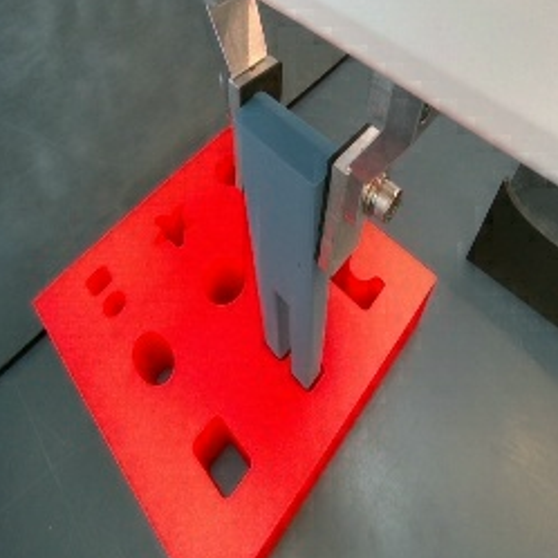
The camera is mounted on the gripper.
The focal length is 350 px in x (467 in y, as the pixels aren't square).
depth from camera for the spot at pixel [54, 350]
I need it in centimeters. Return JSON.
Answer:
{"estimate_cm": 31.1}
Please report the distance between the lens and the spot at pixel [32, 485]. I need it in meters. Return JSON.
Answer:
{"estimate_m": 0.262}
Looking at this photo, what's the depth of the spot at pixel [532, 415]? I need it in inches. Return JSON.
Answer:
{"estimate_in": 10.5}
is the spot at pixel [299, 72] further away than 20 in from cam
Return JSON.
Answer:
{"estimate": false}
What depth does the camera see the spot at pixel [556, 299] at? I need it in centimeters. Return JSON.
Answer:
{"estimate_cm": 28.6}
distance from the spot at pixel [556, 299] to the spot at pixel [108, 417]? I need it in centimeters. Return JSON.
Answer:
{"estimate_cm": 34.8}
